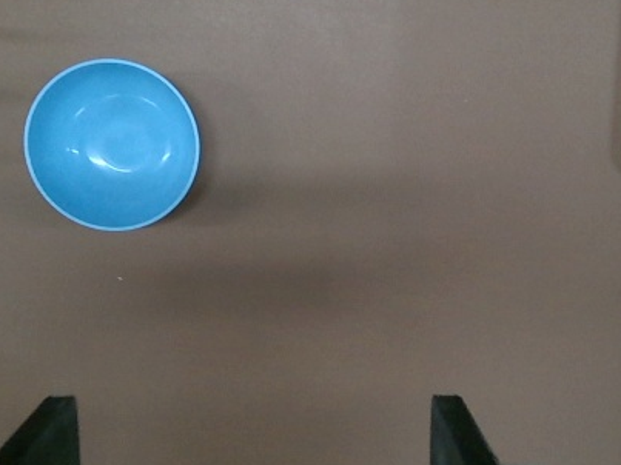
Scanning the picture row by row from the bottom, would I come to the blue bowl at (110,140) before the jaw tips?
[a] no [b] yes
a
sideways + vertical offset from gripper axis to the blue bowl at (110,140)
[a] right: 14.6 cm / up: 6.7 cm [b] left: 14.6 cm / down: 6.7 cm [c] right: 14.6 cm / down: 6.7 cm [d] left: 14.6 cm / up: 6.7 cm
d
